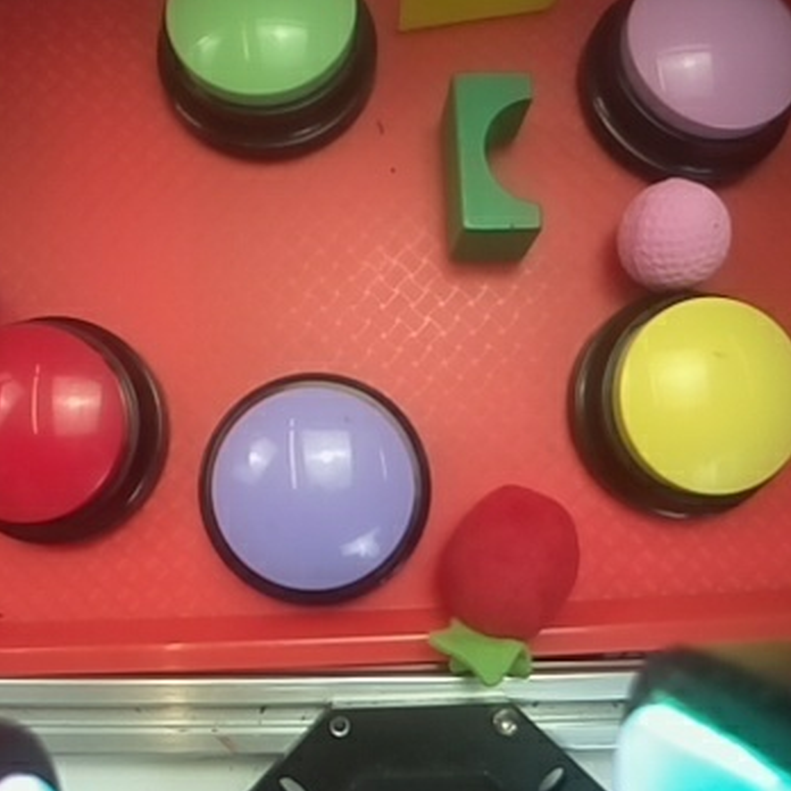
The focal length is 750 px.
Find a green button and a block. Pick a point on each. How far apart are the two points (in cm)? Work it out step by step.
Green button: pixel (262, 21), depth ~ 26.8 cm
Block: pixel (492, 164), depth ~ 29.8 cm
Offset across the image ~ 9.8 cm
Depth offset = 29.8 - 26.8 = 3.0 cm
Straight-line distance = sqrt(offset across the image**2 + depth offset**2) = sqrt(9.8**2 + 3.0**2) = 10.2 cm
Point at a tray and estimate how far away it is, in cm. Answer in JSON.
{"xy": [123, 237], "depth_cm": 29.7}
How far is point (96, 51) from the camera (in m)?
0.302
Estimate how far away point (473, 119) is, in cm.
27.2
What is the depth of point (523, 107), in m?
0.280
